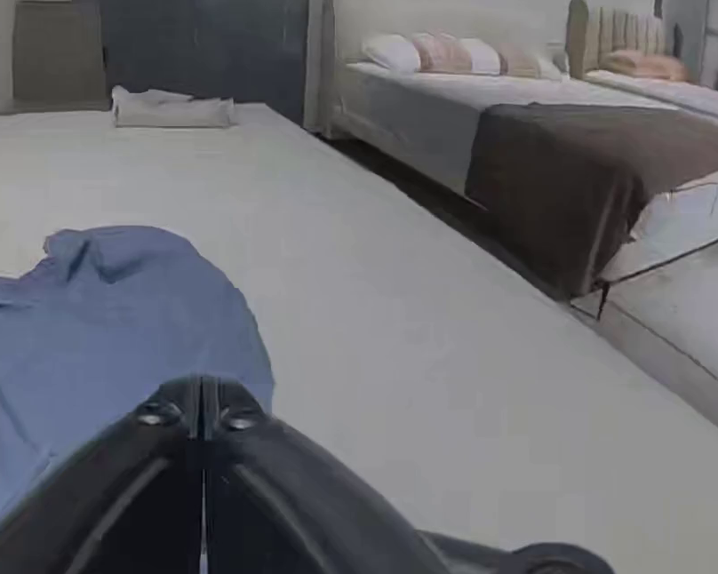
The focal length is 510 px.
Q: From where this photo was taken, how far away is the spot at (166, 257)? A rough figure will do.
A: 0.5 meters
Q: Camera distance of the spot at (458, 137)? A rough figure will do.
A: 2.0 meters
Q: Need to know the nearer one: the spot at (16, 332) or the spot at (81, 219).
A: the spot at (16, 332)
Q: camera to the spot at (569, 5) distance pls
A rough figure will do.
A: 3.7 meters
